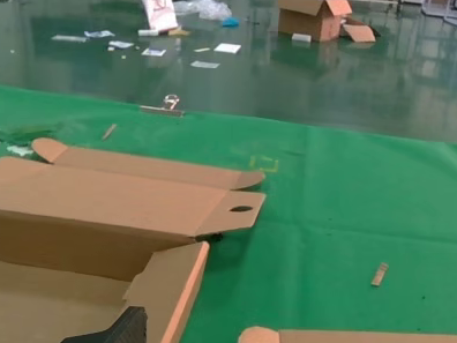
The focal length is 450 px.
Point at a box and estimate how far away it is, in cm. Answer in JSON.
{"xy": [313, 16], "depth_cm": 401.5}
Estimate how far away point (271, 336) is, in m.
0.362
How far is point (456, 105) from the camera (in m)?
3.003
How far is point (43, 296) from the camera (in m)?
0.382
